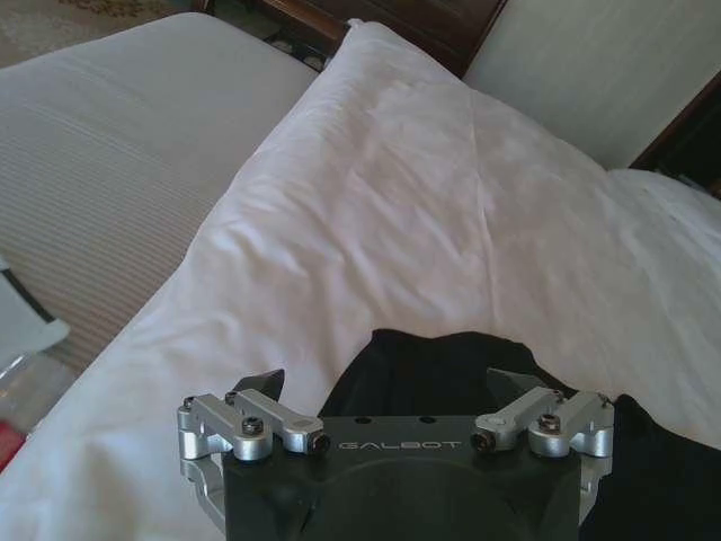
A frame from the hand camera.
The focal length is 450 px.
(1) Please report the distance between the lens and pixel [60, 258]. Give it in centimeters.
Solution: 51.0 cm.
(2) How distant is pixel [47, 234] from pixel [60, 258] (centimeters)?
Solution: Roughly 4.2 cm.
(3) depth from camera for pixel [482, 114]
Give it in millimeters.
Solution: Estimated at 1114 mm.
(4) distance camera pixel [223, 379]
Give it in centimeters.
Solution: 30.0 cm or so.
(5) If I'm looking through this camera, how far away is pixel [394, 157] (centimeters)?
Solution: I'd estimate 71.6 cm.
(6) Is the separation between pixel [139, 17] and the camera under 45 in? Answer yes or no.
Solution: no
